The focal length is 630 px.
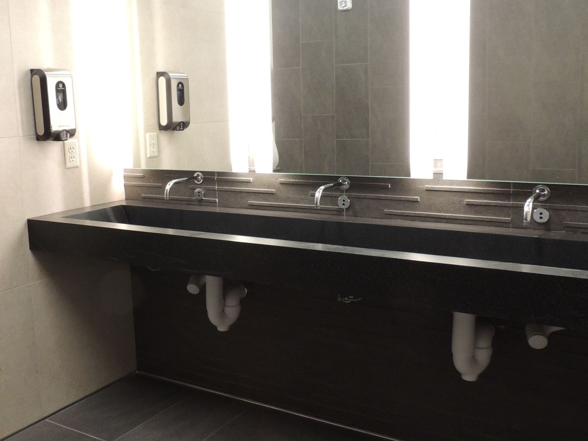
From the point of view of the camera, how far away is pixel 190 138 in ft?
8.92

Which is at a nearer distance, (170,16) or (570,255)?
(570,255)

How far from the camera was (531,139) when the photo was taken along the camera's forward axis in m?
2.02

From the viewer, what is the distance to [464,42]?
2049 millimetres

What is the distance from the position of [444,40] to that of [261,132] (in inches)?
31.0

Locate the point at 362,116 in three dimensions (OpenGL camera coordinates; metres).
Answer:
(0.24, 0.38, -2.28)

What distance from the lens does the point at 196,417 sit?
271 centimetres

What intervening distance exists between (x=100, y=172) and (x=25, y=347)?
842mm

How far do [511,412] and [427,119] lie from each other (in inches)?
41.5

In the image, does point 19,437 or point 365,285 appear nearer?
point 365,285

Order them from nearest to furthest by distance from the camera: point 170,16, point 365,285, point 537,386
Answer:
point 365,285 < point 537,386 < point 170,16

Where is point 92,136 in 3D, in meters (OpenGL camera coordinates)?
(-0.93, 0.39, -2.81)

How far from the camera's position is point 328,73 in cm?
232

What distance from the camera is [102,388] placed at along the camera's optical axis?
2983 millimetres

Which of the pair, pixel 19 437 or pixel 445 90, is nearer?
pixel 445 90

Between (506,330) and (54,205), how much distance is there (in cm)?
187

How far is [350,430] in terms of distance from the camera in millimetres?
2598

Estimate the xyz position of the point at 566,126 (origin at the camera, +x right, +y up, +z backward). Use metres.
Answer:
(0.82, 0.29, -1.97)

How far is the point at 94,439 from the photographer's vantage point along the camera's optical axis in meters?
2.54

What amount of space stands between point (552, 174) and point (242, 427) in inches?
60.9

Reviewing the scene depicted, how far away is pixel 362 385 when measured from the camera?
255 cm

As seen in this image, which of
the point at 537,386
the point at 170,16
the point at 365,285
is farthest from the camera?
the point at 170,16

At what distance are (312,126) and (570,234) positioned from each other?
37.5 inches
